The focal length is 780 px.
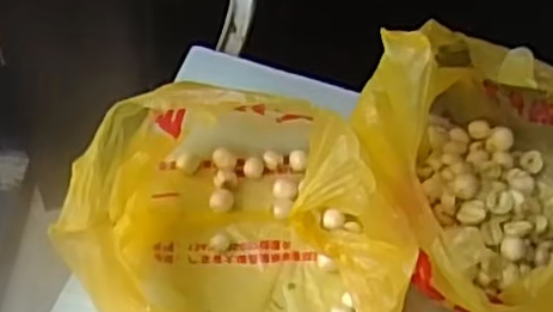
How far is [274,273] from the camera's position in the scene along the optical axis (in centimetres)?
54.1

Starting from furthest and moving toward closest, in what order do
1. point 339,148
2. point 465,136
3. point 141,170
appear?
point 465,136
point 141,170
point 339,148

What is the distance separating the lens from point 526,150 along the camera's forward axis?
0.613 m

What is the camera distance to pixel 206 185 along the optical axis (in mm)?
574

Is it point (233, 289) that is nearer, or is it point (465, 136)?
point (233, 289)

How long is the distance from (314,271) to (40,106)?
490mm

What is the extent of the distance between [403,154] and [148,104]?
161mm

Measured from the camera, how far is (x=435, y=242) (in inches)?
18.45

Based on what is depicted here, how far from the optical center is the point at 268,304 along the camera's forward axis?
0.526m

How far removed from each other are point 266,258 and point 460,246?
15.3 cm

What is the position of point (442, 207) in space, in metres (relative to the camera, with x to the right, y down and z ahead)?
(0.110, 0.035, 0.540)

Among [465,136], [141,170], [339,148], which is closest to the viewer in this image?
[339,148]

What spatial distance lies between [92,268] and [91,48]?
489 millimetres

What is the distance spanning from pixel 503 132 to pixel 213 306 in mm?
251

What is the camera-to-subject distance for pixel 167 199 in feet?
1.836

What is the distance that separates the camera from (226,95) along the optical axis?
18.53 inches

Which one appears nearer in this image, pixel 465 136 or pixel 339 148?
pixel 339 148

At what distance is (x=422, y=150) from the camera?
59.6 centimetres

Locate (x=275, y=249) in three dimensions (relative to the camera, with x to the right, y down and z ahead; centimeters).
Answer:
(-0.1, 6.5, 55.1)

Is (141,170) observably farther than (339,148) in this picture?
Yes

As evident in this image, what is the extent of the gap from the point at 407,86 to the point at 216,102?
0.116 meters

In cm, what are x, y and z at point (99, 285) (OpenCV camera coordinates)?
(-10.2, 7.5, 44.4)

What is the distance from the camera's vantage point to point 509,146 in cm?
59.4
